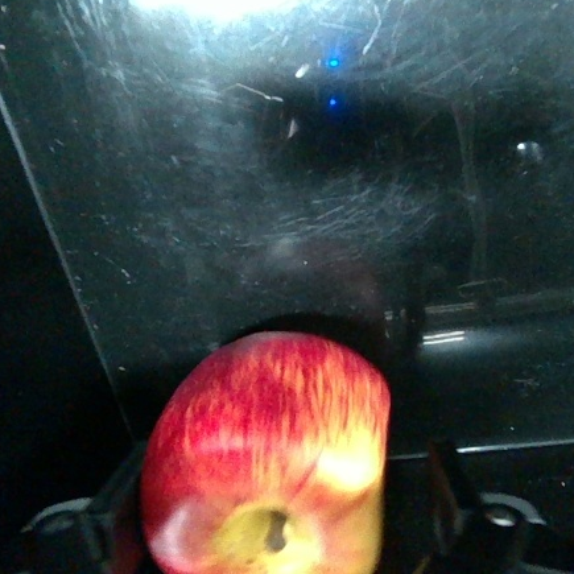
**Question:** how much distance between gripper fingers and the small red-yellow apple located at (264,457)
**Answer:** ~4.5 cm

